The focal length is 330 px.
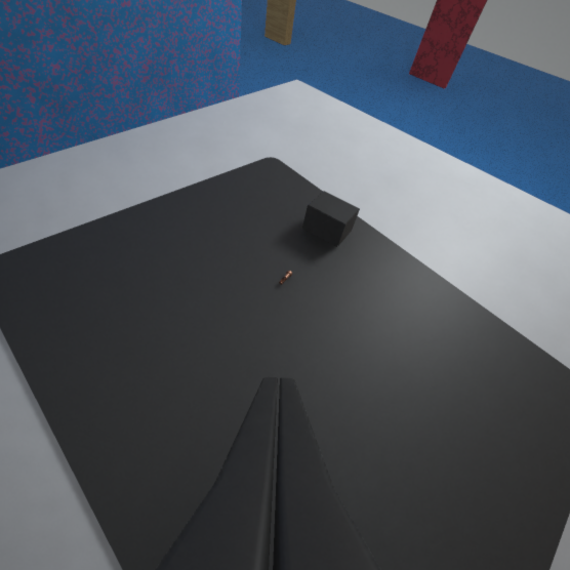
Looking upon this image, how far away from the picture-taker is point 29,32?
463 mm

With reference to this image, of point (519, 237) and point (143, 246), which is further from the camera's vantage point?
point (519, 237)

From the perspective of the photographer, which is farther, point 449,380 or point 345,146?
point 345,146

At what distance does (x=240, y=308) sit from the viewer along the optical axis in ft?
0.997

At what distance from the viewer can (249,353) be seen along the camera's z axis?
27.7 centimetres

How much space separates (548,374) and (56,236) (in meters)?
0.485

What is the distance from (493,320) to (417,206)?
184 millimetres

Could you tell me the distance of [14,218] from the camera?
337 mm

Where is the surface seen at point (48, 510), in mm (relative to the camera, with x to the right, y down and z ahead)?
(-141, 134, 198)

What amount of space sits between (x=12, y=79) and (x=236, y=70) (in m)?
0.444

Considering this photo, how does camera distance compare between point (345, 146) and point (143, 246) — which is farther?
point (345, 146)

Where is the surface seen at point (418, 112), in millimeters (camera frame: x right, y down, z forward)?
(916, -1183, 2277)

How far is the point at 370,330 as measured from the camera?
0.308m

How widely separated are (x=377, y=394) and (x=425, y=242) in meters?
0.216

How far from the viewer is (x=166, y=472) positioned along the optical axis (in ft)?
0.709

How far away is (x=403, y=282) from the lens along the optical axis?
13.88 inches

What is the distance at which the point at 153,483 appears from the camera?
21.1 cm
